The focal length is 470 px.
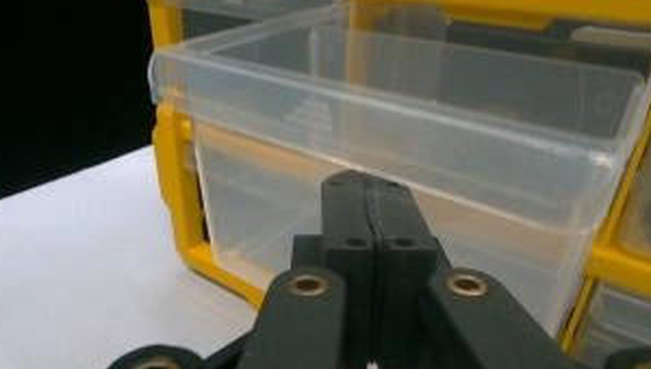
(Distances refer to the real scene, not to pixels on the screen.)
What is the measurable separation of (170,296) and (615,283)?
270mm

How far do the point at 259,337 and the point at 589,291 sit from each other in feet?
0.585

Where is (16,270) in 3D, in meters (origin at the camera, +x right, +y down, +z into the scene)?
(-0.231, 0.064, 0.347)

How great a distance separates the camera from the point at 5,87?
29.75 inches

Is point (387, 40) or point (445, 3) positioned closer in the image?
point (445, 3)

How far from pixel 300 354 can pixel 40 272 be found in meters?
0.359

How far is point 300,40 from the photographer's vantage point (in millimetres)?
200

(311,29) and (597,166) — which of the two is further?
(311,29)

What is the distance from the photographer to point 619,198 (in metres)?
0.176

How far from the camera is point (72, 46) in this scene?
825 millimetres

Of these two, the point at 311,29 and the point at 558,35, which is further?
the point at 311,29

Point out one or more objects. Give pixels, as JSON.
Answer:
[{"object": "clear drawer", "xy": [385, 135]}]

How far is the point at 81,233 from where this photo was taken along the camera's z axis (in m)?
0.395

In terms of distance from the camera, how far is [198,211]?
337 millimetres

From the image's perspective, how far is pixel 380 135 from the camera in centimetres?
10.1

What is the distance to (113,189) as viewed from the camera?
46.2 cm

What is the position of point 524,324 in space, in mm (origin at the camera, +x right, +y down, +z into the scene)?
(27, 19, 64)

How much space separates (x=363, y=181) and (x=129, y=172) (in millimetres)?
438
